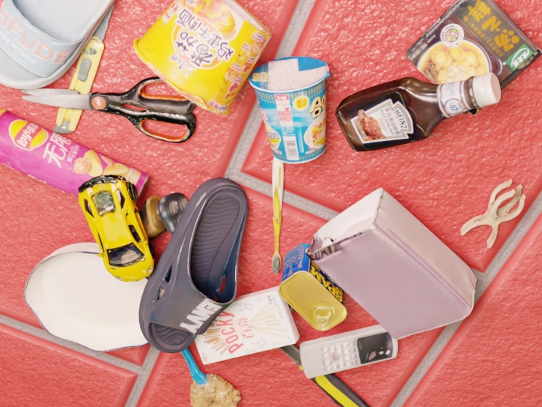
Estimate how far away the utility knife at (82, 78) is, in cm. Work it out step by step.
Edges: (110, 8), (63, 134)
True span across the line of sight ≈ 17.3 cm
Span in the image = √((110 − 63)² + (134 − 8)²) = 134 px
Focal length ≈ 690 px
Distance from the camera = focal length × true span / span in the image = 690 × 17.3 / 134 = 89.1 cm
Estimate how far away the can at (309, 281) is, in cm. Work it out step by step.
Edges: (285, 255), (337, 324)
True span across the line of sight ≈ 12.3 cm
Span in the image = √((337 − 285)² + (324 − 255)²) = 86 px
Distance from the camera = focal length × true span / span in the image = 690 × 12.3 / 86 = 98.7 cm
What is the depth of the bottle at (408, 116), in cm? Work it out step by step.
Edges: (340, 128), (499, 85)
True span across the line of sight ≈ 19.8 cm
Span in the image = √((499 − 340)² + (128 − 85)²) = 165 px
Distance from the camera = focal length × true span / span in the image = 690 × 19.8 / 165 = 82.8 cm
